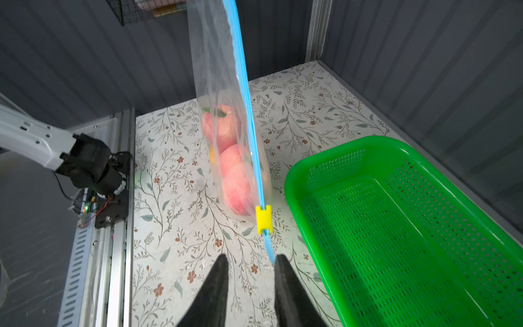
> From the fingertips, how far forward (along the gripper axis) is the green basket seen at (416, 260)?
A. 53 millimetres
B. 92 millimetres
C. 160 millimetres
C
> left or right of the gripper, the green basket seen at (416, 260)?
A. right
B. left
A
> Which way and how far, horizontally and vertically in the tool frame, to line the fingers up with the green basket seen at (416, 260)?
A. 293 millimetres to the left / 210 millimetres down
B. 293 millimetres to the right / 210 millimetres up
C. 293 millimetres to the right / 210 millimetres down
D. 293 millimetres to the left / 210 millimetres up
C
